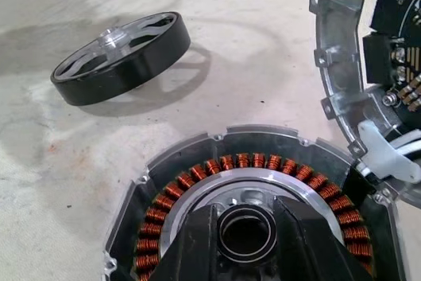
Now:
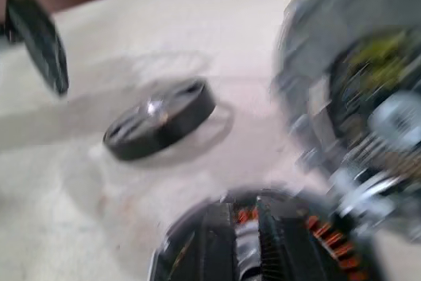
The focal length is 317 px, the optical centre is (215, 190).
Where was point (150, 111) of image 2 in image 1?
[111, 45]
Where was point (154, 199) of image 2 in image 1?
[114, 150]
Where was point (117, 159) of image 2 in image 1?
[69, 103]
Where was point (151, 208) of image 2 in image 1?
[110, 160]
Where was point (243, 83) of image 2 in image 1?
[221, 26]
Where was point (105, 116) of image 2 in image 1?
[55, 53]
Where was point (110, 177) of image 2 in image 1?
[60, 123]
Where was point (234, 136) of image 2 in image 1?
[211, 83]
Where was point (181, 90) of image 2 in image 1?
[150, 21]
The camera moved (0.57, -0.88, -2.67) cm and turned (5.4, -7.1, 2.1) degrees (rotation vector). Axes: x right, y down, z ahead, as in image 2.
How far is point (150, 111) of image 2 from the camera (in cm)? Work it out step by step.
In image 1: (111, 45)
Lens distortion: small
Without the rotation = (111, 45) rotated by (-5.4, 7.1, -2.1) degrees = (152, 87)
Shift in y = 87 - 111 = -24 px
Pixels from centre = 87 - 190 = -103 px
Depth = (focal length · move down - pixels from centre · move ahead) / shift = (317 · (-0.88) - (-103) · (-2.67)) / (-24) = (-278.96 - 275.01) / (-24) = -553.97 / (-24) = 23.1 cm
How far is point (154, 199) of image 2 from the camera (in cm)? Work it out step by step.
In image 1: (114, 150)
Lens distortion: small
Without the rotation = (114, 150) rotated by (-5.4, 7.1, -2.1) degrees = (156, 184)
Shift in y = 184 - 199 = -15 px
Pixels from centre = 184 - 190 = -6 px
Depth = (focal length · move down - pixels from centre · move ahead) / shift = (317 · (-0.88) - (-6) · (-2.67)) / (-15) = (-278.96 - 16.02) / (-15) = -294.98 / (-15) = 19.7 cm
